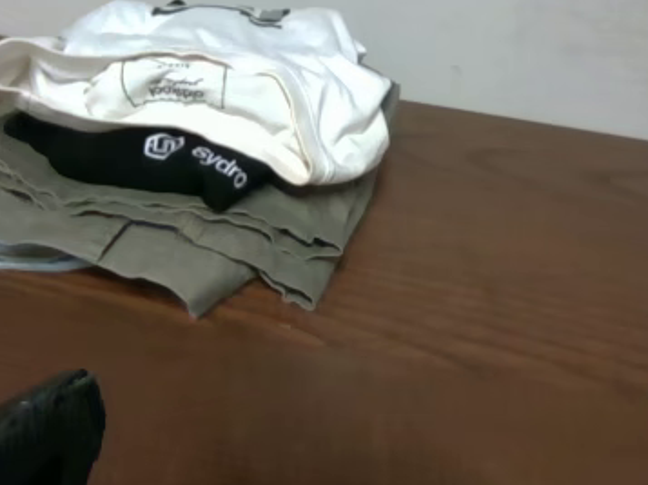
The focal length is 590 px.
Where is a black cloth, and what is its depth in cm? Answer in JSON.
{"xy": [162, 160], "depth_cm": 33.1}
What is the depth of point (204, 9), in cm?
42.0
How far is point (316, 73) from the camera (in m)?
0.379
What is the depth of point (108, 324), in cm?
30.9
